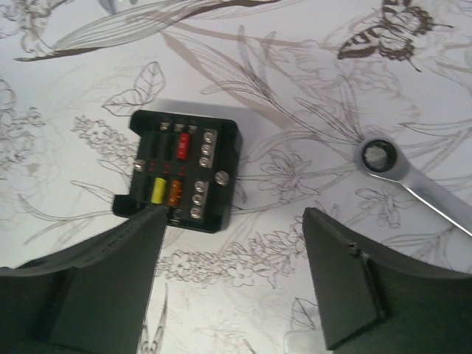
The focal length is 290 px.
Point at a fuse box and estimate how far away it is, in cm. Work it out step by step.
Position in the image: (181, 169)
Endpoints: (168, 224), (189, 115)
Apparent size = √((189 - 168)² + (224 - 115)²) = 111 px
Real size ≈ 8.6 cm
Depth = focal length · real size / apparent size = 290 · 8.6 / 111 = 22.5 cm
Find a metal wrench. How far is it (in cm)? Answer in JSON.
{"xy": [413, 181], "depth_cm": 21.6}
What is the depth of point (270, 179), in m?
0.240
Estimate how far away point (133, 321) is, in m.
0.105
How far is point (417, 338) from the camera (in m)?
0.060
